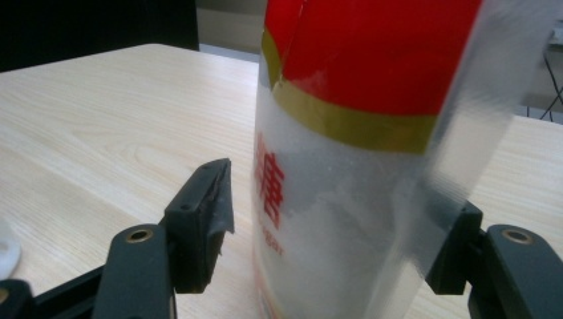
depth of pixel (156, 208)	0.224 m
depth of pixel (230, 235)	0.203 m
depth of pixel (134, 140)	0.309 m
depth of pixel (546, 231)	0.213 m
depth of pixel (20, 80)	0.449 m
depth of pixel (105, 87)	0.436 m
